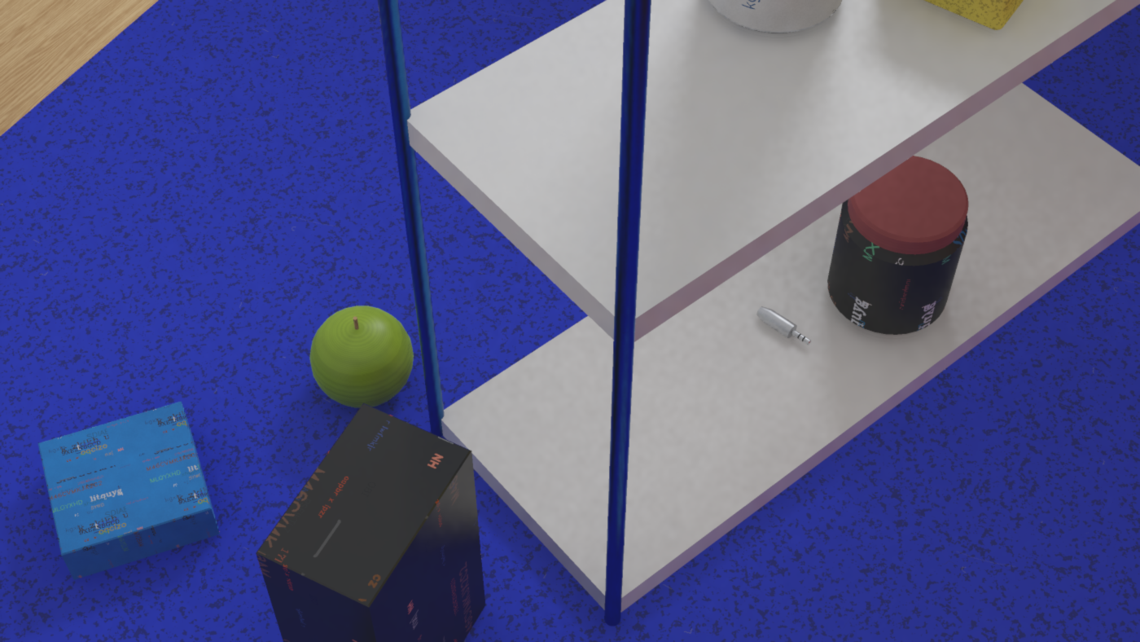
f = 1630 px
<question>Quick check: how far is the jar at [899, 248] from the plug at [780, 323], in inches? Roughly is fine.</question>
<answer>4 in</answer>
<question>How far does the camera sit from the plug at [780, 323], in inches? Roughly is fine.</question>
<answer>41 in</answer>
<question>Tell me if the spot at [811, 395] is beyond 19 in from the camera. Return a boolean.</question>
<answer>True</answer>
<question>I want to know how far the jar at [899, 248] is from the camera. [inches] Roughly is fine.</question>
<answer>38 in</answer>
